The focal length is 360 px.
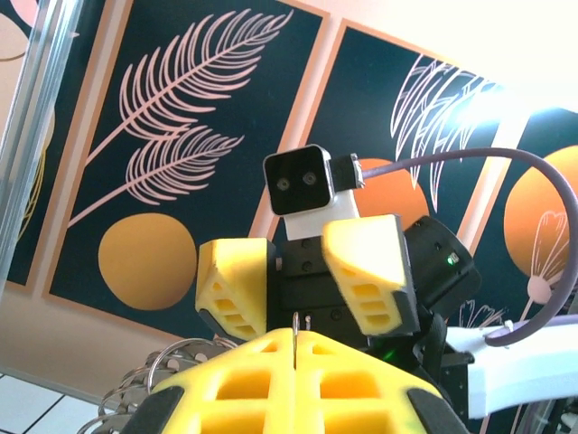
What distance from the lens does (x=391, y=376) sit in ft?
0.222

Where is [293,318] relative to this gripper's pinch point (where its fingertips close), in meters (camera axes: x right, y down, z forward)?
(0.002, 0.022, 0.107)

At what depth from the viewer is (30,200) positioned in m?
0.623

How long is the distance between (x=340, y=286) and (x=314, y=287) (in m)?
0.068

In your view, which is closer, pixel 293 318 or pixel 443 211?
pixel 293 318

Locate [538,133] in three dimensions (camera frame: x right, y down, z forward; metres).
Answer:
(0.437, -0.149, 0.614)

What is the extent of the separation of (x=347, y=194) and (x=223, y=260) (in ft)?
0.347

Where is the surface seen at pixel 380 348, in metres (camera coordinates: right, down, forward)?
(0.075, 0.104, 0.285)

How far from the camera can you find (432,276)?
0.263 metres

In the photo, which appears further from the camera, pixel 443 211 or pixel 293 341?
pixel 443 211

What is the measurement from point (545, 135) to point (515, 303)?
0.303 metres

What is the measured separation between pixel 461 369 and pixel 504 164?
1.555 ft

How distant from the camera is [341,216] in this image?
0.231 metres

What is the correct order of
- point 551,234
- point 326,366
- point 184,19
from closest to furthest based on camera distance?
point 326,366 < point 184,19 < point 551,234

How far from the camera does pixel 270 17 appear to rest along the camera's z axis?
1.938 ft

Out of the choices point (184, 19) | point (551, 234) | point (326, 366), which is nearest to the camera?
point (326, 366)

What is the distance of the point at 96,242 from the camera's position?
2.077ft

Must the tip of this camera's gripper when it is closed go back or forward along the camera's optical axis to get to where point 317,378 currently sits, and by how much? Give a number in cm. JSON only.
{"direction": "back", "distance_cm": 2.5}

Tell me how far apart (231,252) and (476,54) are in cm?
62.6

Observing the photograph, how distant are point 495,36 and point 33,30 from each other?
0.751m

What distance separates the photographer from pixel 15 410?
1.679 ft

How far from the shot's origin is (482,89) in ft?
1.985

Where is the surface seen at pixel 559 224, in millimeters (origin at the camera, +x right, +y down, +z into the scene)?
(487, 10, 633)

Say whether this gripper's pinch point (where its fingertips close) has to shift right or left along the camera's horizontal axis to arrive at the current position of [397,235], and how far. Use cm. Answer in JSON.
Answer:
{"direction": "right", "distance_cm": 4.6}

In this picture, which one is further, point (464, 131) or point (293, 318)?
point (464, 131)

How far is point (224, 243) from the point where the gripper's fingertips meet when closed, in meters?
0.078

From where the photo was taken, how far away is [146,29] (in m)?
0.592
